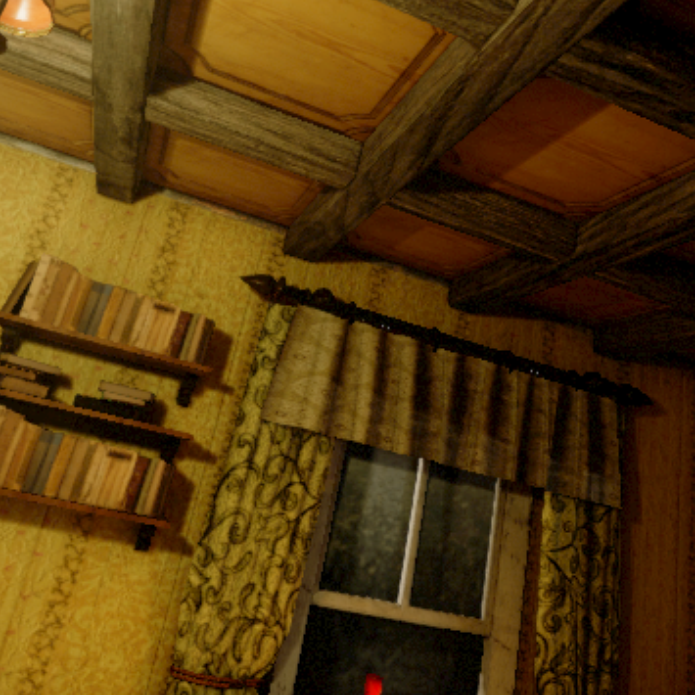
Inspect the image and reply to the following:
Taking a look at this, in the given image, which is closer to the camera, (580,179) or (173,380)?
(580,179)

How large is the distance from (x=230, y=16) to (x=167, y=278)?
1.30 meters

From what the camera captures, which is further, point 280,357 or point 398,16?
point 280,357

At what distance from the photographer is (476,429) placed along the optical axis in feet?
9.13

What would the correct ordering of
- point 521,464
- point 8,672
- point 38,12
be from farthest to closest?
1. point 521,464
2. point 8,672
3. point 38,12

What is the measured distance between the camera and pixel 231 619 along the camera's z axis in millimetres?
2383

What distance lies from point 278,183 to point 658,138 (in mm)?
1313

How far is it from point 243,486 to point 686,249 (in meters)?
1.84

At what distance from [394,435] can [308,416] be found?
0.39 meters

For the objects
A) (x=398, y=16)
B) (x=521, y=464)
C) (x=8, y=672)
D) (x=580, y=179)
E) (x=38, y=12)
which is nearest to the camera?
(x=38, y=12)

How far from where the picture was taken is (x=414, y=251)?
2.80 metres

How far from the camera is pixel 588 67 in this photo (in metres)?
1.32

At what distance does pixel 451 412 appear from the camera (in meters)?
2.76

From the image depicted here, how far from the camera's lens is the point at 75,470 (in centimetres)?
216

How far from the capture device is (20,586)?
7.45 ft

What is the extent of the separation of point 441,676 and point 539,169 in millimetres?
2151

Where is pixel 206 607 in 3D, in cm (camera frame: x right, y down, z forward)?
(-51, 90, 232)

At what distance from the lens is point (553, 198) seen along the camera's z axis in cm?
211

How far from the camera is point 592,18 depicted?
45.9 inches

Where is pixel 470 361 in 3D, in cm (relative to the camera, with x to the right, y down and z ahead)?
(54, 4, 281)

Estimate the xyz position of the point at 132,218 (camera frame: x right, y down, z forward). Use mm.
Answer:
(-915, -554, 2559)

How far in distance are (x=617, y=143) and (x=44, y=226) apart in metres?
2.10

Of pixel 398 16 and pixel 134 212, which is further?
pixel 134 212
